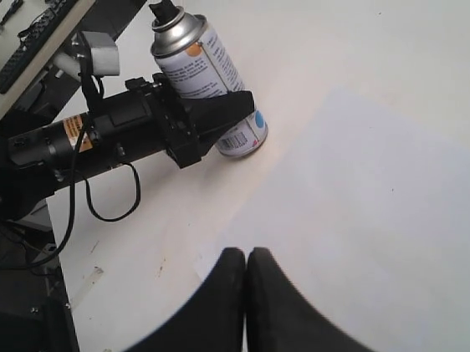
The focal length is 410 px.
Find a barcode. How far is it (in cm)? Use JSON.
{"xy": [237, 141], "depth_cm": 43.4}
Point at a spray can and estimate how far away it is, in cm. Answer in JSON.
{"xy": [189, 53], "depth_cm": 34.6}
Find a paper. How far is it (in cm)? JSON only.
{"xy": [383, 217], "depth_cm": 32.5}
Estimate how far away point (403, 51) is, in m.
0.387
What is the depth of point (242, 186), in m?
0.443
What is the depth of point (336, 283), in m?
0.327
